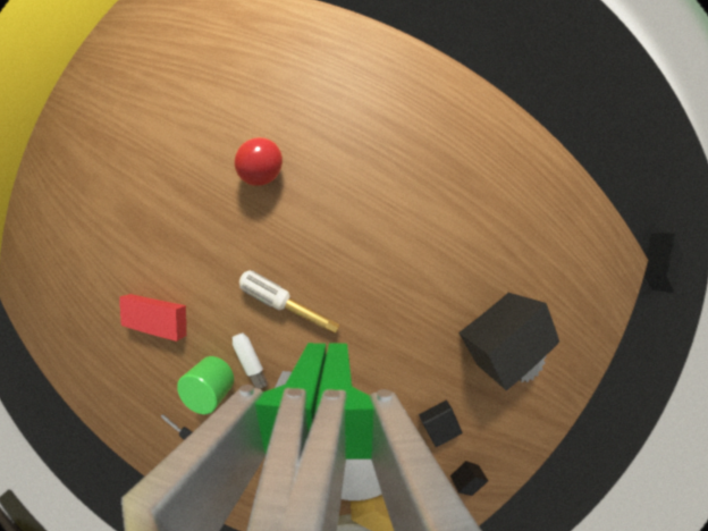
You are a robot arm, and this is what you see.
front-most of the block at column 511, row 338, the key at column 182, row 431 ... The block.
Distance (the key at column 182, row 431, the screwdriver at column 281, row 298) ... 8.7 in.
measured distance pixel column 522, row 289 to the block at column 511, row 338 ... 3.3 in.
the cylinder at column 205, row 385 vs pixel column 522, row 289 farther ... Pixel column 522, row 289.
the screwdriver at column 281, row 298 depth estimate ... 8.3 in.
farther target (the plug at column 250, row 360, the ball at column 258, row 161) ... The plug.
pixel column 440, row 326 observed depth ... 9.3 in.
point-to-point distance the plug at column 250, row 360–the cylinder at column 205, row 385 ... 1.9 in.
